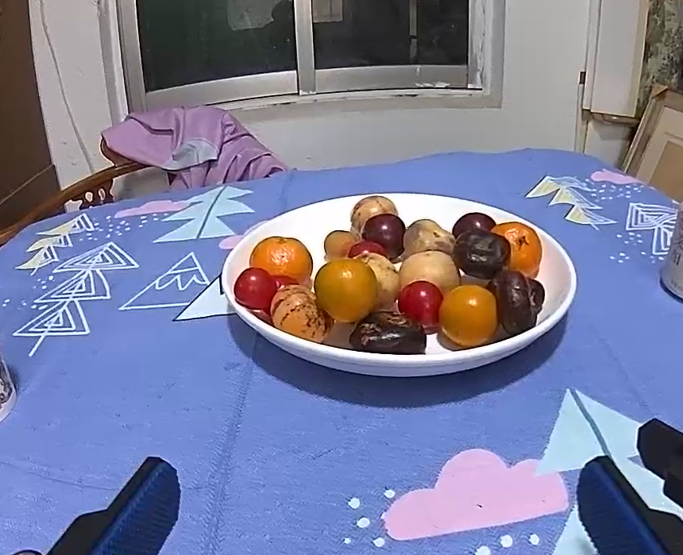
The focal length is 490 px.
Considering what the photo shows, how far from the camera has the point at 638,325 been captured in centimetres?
32.1

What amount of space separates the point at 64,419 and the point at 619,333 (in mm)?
388

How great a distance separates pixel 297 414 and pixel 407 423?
0.205ft

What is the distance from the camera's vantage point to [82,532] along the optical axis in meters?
0.07

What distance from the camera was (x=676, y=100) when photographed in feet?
3.90

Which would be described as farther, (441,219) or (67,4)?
(67,4)

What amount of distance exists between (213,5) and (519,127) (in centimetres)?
103.0

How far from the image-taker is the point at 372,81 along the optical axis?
4.736ft

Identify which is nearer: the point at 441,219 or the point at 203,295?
the point at 203,295

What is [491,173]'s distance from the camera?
611 millimetres

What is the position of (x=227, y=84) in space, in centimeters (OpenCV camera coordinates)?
(-35.9, -60.6, 141.7)

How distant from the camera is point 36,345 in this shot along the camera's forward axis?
0.34m

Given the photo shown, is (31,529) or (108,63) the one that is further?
(108,63)

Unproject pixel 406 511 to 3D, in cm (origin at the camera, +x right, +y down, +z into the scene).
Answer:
(2.9, 10.8, 20.6)

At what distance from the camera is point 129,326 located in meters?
0.36

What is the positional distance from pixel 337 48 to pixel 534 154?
95.1 cm

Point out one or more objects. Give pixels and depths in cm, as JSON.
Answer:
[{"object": "purple garment", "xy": [194, 142], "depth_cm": 107.1}, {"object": "blue tablecloth", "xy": [306, 479], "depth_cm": 22.7}, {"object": "white plate", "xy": [552, 313], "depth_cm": 29.3}]

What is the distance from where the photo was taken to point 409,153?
1453 millimetres
